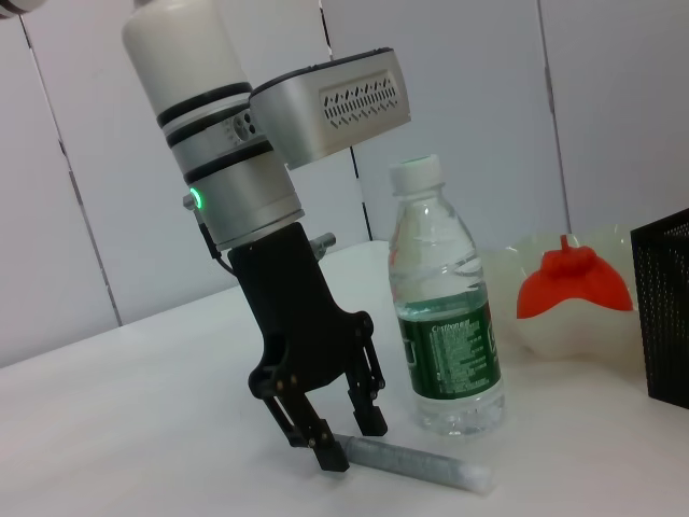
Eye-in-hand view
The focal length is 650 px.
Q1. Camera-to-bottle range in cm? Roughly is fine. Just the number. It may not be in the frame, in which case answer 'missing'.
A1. 40

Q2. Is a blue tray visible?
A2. Nope.

